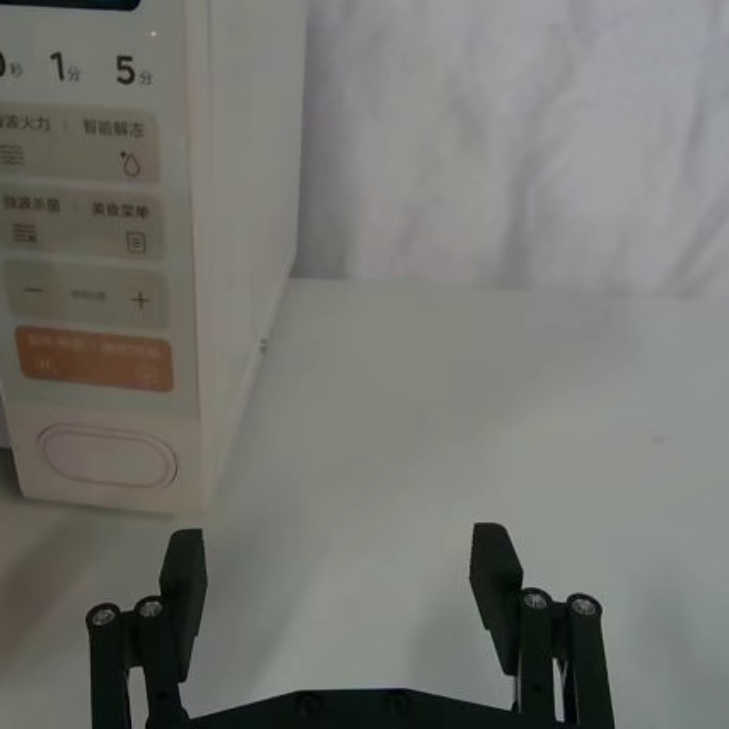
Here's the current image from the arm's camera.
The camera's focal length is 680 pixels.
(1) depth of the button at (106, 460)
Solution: ~268 millimetres
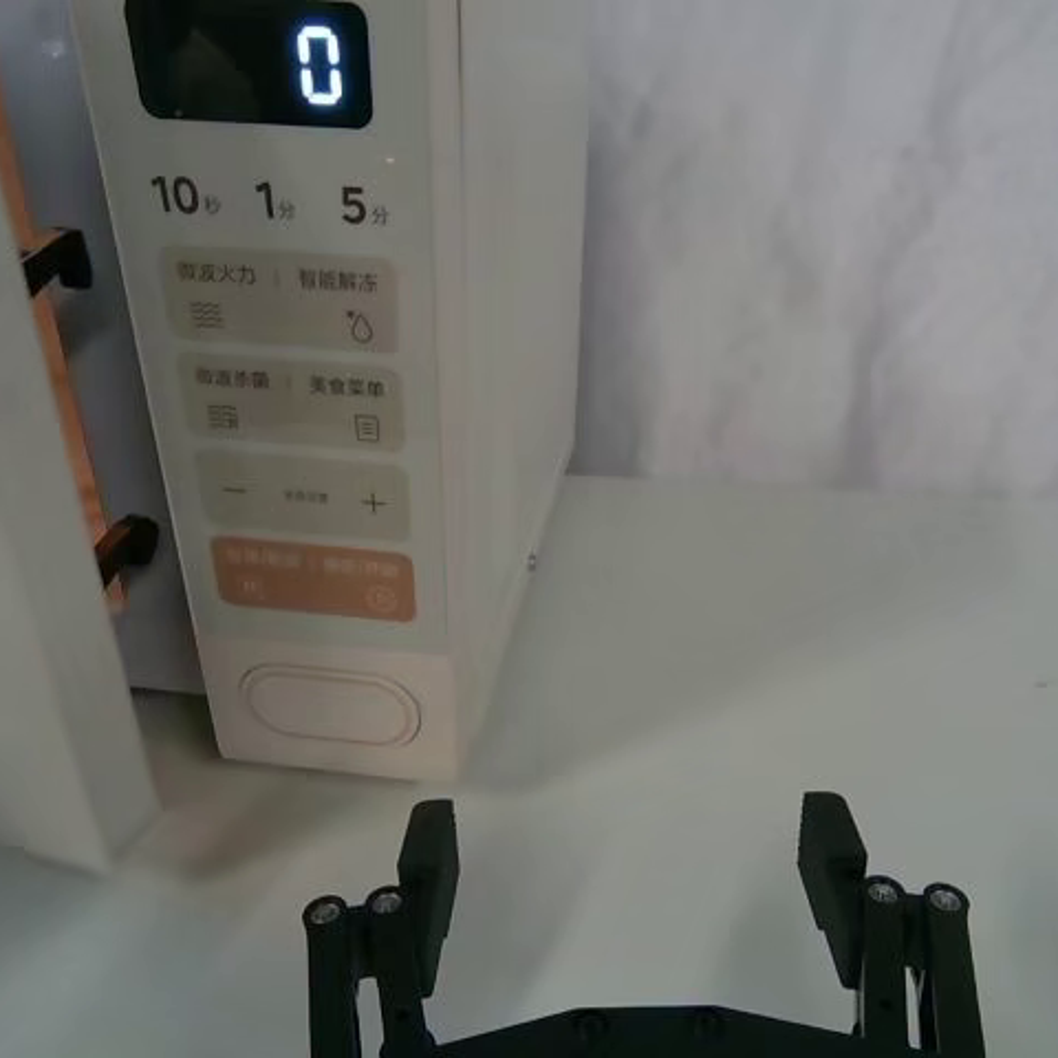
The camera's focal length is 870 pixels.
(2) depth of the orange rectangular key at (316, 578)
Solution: ~244 millimetres
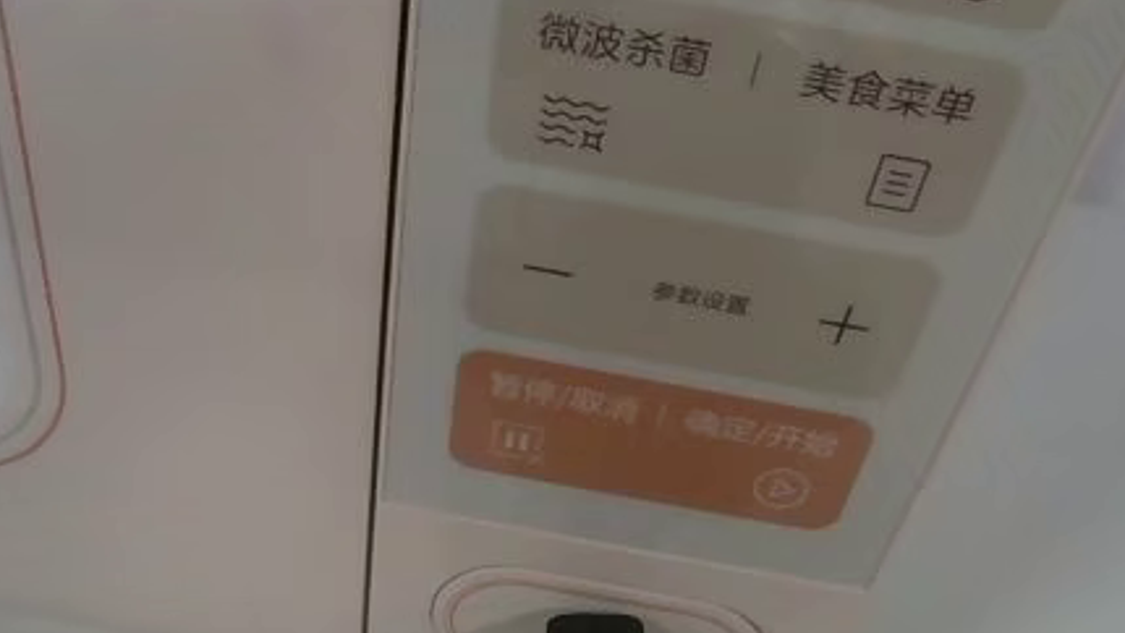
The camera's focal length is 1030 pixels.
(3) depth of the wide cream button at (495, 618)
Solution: ~175 millimetres
